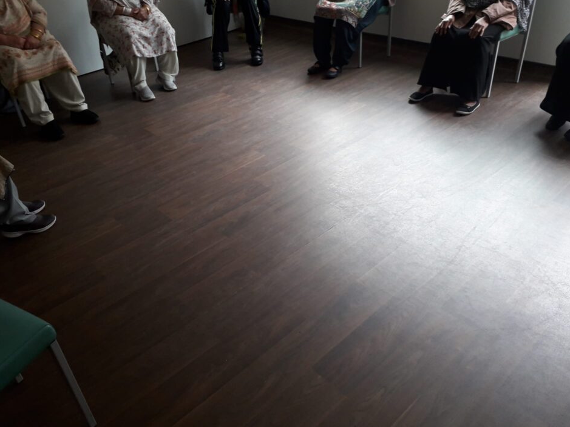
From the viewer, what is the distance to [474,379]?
156 cm

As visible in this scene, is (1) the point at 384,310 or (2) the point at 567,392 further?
(1) the point at 384,310

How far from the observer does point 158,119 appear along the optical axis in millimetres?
3384

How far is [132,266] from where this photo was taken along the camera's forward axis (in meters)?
2.10

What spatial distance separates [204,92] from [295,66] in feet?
2.86

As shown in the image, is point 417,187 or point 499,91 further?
point 499,91

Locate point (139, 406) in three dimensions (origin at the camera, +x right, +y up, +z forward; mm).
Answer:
(-458, -611, 1532)

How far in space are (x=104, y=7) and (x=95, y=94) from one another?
672 millimetres

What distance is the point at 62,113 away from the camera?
3.58 meters

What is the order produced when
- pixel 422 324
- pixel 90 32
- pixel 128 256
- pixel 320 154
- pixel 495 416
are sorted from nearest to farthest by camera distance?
pixel 495 416
pixel 422 324
pixel 128 256
pixel 320 154
pixel 90 32

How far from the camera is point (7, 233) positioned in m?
2.28

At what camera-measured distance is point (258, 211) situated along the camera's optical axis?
2.39 metres

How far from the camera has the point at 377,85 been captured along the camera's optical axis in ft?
12.1

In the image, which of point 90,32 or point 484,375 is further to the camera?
point 90,32

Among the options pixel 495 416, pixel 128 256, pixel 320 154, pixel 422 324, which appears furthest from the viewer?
pixel 320 154

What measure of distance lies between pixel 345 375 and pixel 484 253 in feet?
2.87

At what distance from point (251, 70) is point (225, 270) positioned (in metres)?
2.53

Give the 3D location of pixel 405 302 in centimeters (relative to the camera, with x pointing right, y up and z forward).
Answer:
(46, -34, 185)

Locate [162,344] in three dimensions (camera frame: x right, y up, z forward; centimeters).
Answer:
(-44, -47, 174)

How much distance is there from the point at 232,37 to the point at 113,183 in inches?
112

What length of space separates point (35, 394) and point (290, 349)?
849 millimetres

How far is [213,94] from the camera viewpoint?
3.72 m

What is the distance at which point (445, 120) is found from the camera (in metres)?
3.15
